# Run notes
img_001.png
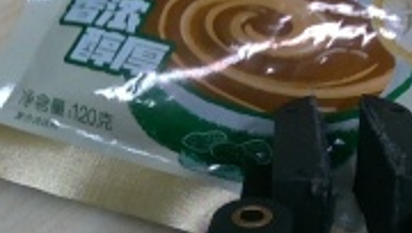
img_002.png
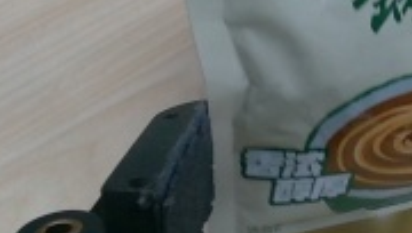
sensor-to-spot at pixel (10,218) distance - 187 mm
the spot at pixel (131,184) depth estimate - 73 mm
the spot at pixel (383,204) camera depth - 161 mm
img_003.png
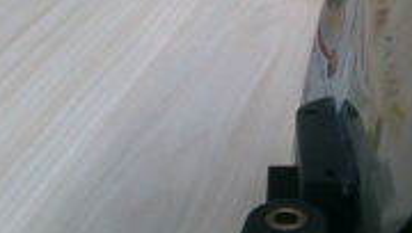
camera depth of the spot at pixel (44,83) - 311 mm
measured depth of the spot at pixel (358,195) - 83 mm
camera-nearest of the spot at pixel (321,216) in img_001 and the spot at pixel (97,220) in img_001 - the spot at pixel (321,216) in img_001
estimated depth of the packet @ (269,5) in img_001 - 118 mm
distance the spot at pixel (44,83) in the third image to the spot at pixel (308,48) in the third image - 162 mm
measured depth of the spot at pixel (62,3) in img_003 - 341 mm
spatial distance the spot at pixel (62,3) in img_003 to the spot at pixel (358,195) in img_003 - 296 mm
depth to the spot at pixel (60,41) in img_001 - 130 mm
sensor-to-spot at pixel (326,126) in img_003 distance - 108 mm
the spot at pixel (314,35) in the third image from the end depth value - 114 mm
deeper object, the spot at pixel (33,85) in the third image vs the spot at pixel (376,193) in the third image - the spot at pixel (33,85) in the third image
